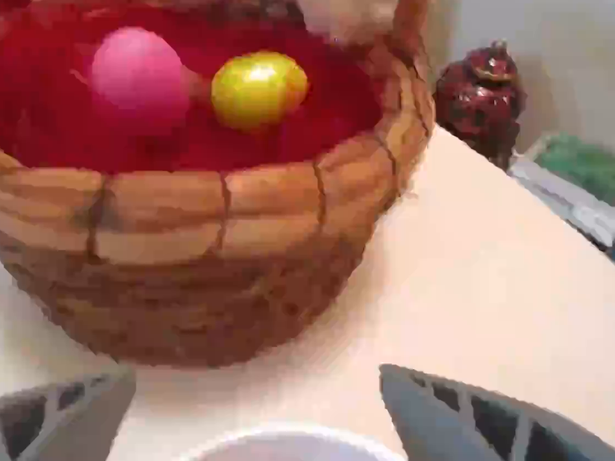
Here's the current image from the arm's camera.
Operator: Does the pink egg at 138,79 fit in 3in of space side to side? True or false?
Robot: True.
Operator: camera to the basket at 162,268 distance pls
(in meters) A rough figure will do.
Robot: 0.19m, roughly.
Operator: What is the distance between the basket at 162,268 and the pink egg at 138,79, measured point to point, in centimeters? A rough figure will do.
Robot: Close to 8cm.
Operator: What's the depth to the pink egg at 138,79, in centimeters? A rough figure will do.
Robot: Close to 21cm.
